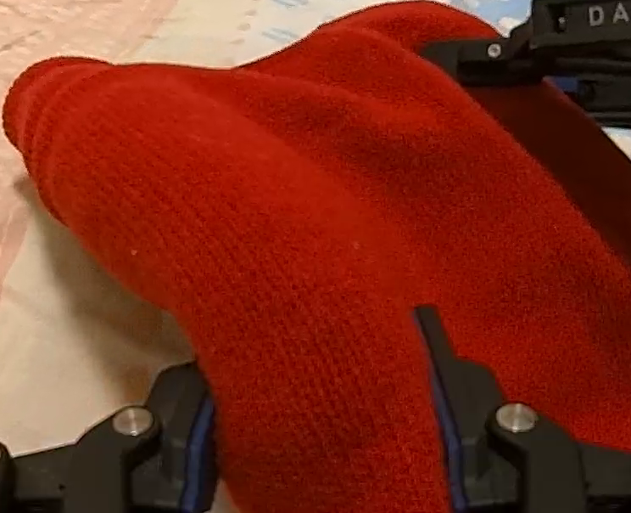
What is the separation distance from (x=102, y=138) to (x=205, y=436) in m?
0.081

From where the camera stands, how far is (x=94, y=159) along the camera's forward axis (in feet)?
0.403

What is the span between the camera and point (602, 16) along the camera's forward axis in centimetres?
12.1

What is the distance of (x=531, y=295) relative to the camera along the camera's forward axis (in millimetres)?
144

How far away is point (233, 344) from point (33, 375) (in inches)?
4.49

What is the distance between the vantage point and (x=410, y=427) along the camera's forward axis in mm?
87

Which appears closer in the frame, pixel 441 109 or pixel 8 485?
pixel 8 485

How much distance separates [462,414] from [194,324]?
53 millimetres

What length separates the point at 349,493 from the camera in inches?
3.32

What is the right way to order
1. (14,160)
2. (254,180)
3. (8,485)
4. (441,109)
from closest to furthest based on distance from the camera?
(8,485) < (254,180) < (441,109) < (14,160)

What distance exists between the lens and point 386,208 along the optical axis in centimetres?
14.8

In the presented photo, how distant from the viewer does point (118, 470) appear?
70 mm

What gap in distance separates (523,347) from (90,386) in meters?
0.142

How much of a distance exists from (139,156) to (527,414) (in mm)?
101

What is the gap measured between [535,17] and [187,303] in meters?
0.131

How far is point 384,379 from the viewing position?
9.0cm

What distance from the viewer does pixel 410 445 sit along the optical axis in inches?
3.36

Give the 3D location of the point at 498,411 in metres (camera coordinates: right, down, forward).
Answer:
(0.030, 0.026, 0.080)

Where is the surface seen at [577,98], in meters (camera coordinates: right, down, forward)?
(0.118, -0.068, 0.203)

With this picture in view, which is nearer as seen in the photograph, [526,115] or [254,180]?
[254,180]

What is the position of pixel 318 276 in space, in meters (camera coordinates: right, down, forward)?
(0.001, 0.004, 0.099)

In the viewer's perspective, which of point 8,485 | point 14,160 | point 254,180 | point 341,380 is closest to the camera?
point 8,485
